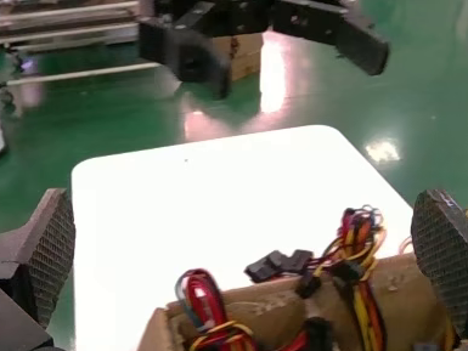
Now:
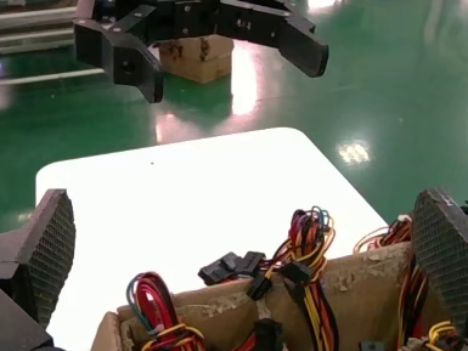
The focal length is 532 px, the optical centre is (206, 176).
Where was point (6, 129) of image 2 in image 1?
[39, 125]
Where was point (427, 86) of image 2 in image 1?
[461, 84]
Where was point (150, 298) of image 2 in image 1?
[199, 294]
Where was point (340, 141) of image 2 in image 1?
[371, 139]
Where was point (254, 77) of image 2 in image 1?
[283, 74]
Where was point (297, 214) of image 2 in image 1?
[347, 212]
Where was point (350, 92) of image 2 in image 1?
[382, 90]
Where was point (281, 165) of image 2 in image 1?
[316, 163]
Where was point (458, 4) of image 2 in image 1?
out of view
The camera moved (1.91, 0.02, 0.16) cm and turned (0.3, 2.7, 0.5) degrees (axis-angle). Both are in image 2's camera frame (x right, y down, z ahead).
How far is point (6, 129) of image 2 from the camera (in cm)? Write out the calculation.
Match in image 1: (39, 125)
Lens distortion: small
Corrected for the turn = (39, 125) rotated by (-0.3, -2.7, -0.5) degrees = (11, 129)
Parallax in x = 11 - 6 = 5 px, too small to triangulate
Depth by eye ~ 253.6 cm
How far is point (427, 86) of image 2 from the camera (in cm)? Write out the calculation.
Match in image 1: (461, 84)
Lens distortion: small
Corrected for the turn = (461, 84) rotated by (-0.3, -2.7, -0.5) degrees = (430, 87)
Parallax in x = 430 - 427 = 3 px, too small to triangulate
Depth by eye ~ 278.5 cm
